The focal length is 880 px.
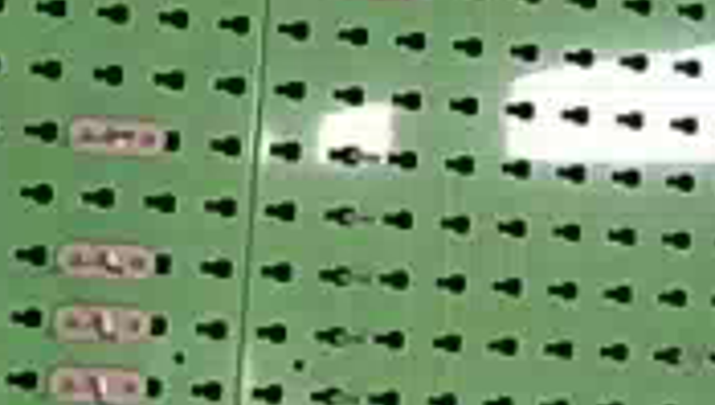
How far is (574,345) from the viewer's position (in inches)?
32.06

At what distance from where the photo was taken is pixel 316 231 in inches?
29.19

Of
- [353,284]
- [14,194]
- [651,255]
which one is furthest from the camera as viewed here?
[651,255]

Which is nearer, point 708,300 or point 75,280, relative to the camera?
point 75,280

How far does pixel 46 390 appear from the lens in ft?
2.22

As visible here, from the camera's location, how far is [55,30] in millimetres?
668

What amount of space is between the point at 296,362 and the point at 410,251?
132 millimetres

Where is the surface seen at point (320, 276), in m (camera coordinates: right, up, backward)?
(-0.034, -0.062, -0.761)

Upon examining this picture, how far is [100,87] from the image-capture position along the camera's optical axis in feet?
2.23

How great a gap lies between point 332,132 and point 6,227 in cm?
27.8

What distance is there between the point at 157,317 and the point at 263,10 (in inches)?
10.58

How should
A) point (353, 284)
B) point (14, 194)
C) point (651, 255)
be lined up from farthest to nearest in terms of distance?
point (651, 255), point (353, 284), point (14, 194)

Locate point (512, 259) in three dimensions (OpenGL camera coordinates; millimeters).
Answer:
(124, -47, -795)

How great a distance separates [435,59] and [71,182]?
319mm

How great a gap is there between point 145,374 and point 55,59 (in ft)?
0.87

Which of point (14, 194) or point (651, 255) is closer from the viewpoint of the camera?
point (14, 194)

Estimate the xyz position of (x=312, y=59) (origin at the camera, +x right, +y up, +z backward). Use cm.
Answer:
(-3.9, 11.8, -73.4)

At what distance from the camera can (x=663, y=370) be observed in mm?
840

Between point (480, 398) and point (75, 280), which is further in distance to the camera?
point (480, 398)

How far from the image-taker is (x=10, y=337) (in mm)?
668

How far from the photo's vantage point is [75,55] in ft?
2.21

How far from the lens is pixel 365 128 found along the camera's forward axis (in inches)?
29.54

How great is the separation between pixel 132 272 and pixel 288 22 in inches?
9.46
